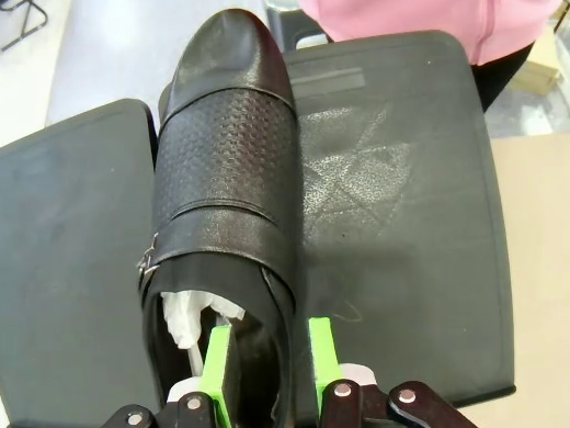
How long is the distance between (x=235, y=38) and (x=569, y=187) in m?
0.323

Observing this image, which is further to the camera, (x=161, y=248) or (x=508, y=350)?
(x=508, y=350)

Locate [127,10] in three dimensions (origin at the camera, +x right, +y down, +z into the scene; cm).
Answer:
(-77.8, -103.8, 172.4)

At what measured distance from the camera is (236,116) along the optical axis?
19.3 centimetres

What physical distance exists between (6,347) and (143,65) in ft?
5.136

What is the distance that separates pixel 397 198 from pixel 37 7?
8.309ft

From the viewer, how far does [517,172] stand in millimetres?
325

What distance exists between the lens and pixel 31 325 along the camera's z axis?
26.9 cm

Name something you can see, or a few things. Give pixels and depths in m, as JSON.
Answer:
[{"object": "shoe", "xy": [225, 175], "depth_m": 0.179}, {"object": "stand", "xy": [396, 216], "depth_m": 0.240}]

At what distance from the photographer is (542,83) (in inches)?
46.78

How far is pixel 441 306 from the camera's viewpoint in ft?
0.773

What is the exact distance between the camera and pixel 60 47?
1740 millimetres

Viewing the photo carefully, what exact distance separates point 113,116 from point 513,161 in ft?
1.119

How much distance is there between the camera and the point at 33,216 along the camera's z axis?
268 mm

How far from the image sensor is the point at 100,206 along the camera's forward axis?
10.25 inches

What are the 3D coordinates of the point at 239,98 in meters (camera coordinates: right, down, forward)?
(-0.023, -0.059, 0.198)

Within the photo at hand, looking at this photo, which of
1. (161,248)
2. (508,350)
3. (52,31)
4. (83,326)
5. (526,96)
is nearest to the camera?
(161,248)
